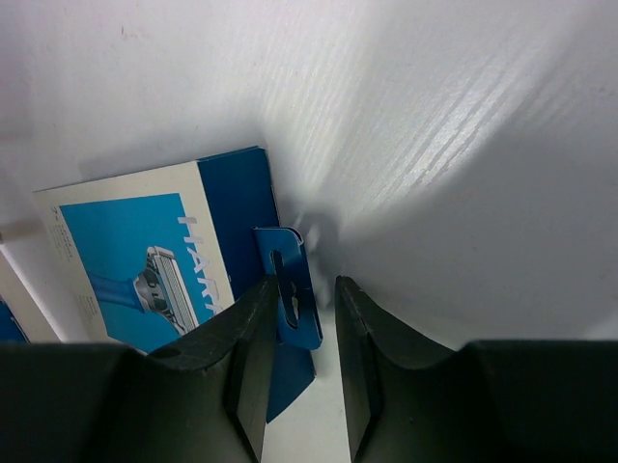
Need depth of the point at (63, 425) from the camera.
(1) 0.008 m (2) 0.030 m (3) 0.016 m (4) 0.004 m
2
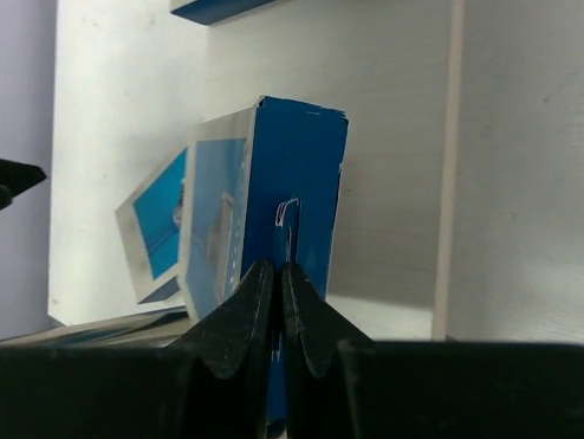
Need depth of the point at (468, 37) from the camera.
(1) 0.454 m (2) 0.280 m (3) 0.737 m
2
